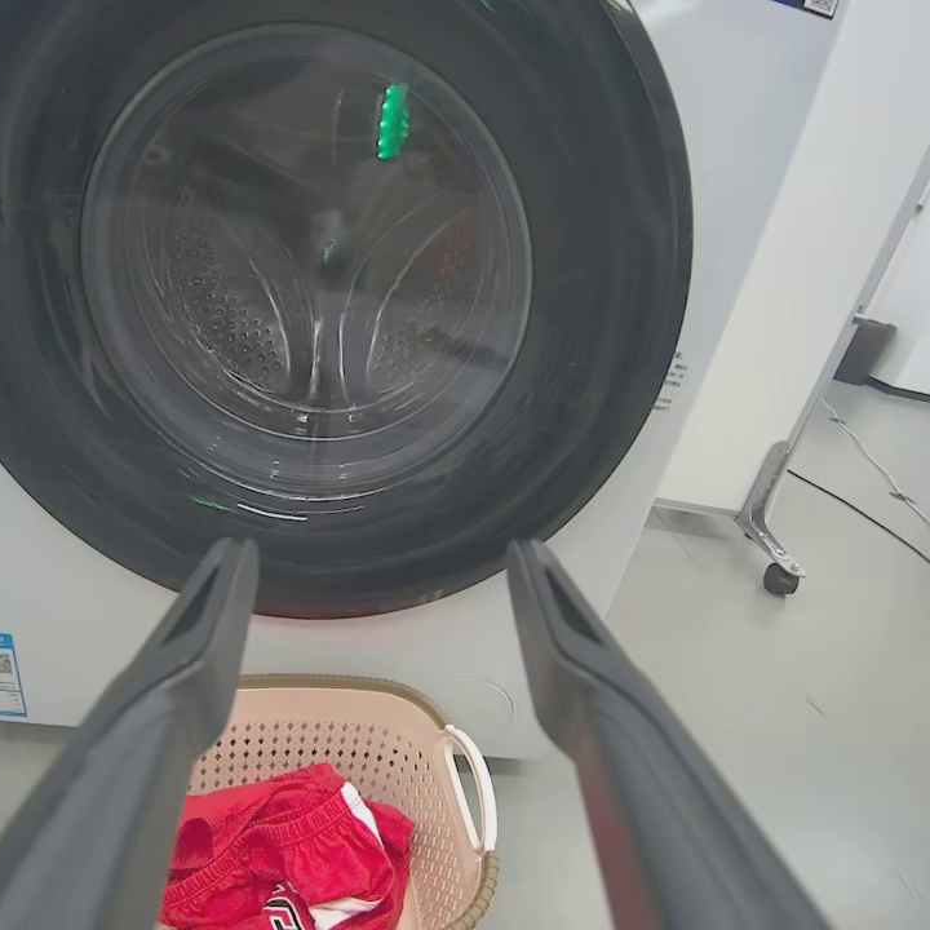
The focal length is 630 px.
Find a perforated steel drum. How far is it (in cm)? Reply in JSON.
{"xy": [238, 324], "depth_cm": 45.7}
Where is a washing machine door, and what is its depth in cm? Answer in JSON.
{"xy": [296, 297], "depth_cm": 44.8}
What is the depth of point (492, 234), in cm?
39.9
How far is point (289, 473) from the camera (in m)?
0.474
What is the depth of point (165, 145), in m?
0.386
